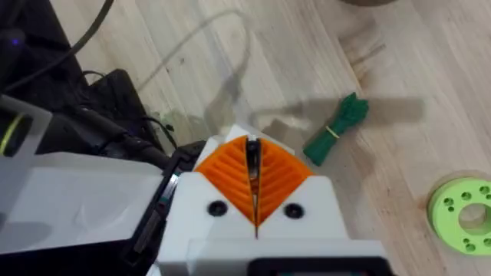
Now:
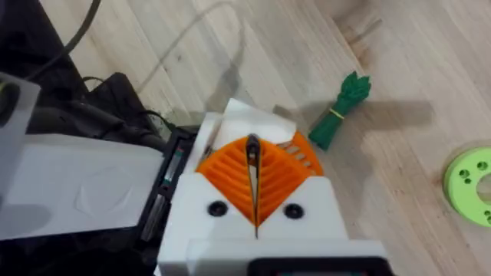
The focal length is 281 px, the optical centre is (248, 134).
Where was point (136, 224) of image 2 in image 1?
[130, 237]
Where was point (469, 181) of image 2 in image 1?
[453, 209]
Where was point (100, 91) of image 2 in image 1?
[99, 86]
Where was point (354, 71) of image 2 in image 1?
[354, 92]
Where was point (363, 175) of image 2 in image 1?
[352, 193]
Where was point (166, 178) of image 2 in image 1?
[164, 195]
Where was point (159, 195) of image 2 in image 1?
[154, 211]
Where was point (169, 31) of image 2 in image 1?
[174, 32]
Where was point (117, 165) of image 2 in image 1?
[118, 182]
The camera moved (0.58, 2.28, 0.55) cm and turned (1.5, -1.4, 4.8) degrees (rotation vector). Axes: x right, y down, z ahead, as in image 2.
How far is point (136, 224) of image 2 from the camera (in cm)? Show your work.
In image 1: (130, 237)
Lens distortion: small
Without the rotation = (130, 237) rotated by (-1.5, 1.4, -4.8) degrees = (146, 254)
Parallax in y = 254 - 224 = 30 px
Pixels from centre = 254 - 134 = 120 px
Depth = (focal length * move down - pixels from centre * move ahead) / parallax = (281 * 2.28 - 120 * 0.55) / 30 = (640.68 - 66) / 30 = 574.68 / 30 = 19.2 cm
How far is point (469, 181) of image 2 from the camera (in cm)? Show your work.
In image 1: (453, 209)
Lens distortion: small
Without the rotation = (453, 209) rotated by (-1.5, 1.4, -4.8) degrees = (471, 200)
Parallax in y = 200 - 181 = 19 px
Pixels from centre = 200 - 134 = 66 px
Depth = (focal length * move down - pixels from centre * move ahead) / parallax = (281 * 2.28 - 66 * 0.55) / 19 = (640.68 - 36.3) / 19 = 604.38 / 19 = 31.8 cm
